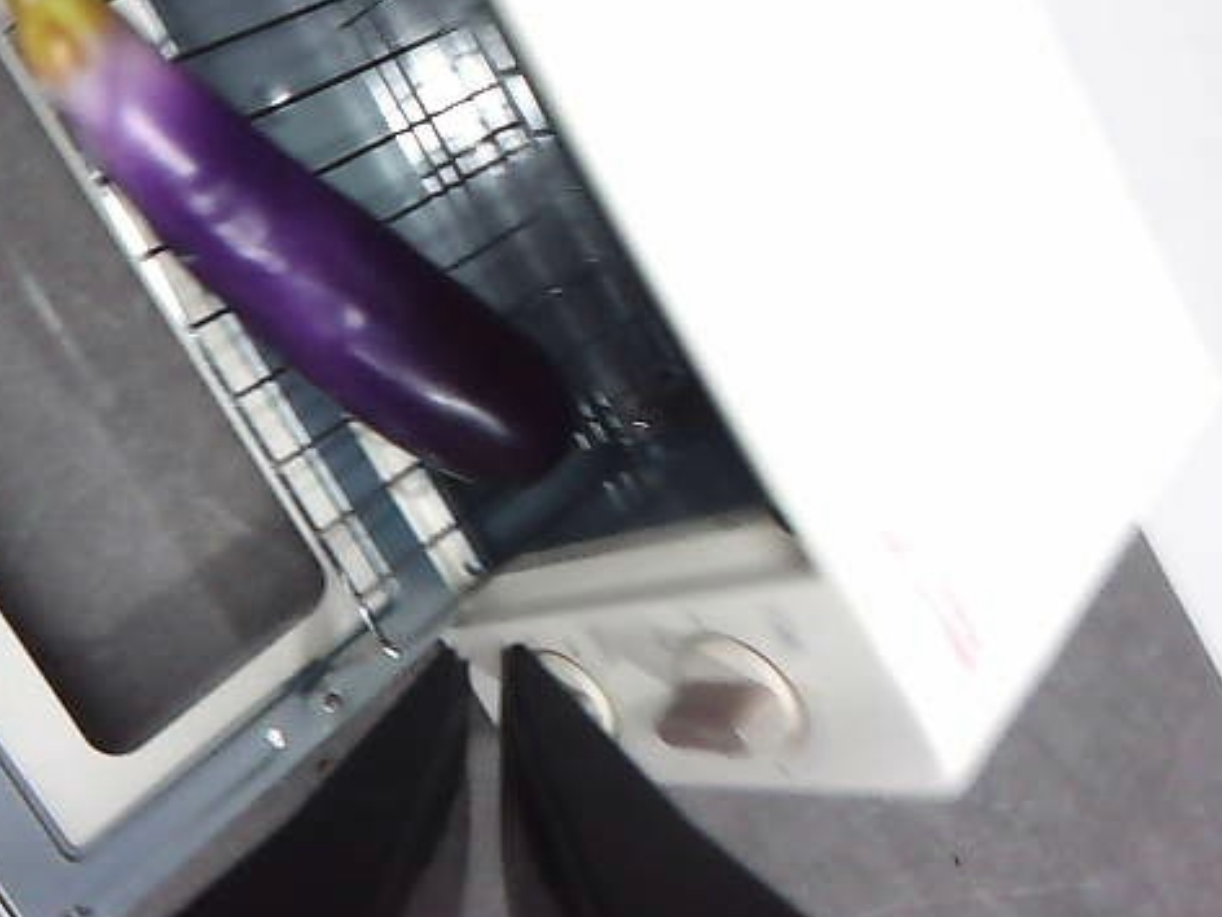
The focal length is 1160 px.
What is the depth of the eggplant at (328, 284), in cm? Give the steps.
Physical size ≈ 18.2 cm
Opposite edges: (16, 24), (549, 468)
Size in the image = sqrt((549 - 16)^2 + (468 - 24)^2) = 694 px
Depth = focal length * physical size / size in the image = 1160 * 18.2 / 694 = 30.4 cm
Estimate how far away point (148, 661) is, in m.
0.380
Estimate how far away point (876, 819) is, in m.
0.550
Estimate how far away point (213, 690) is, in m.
0.366
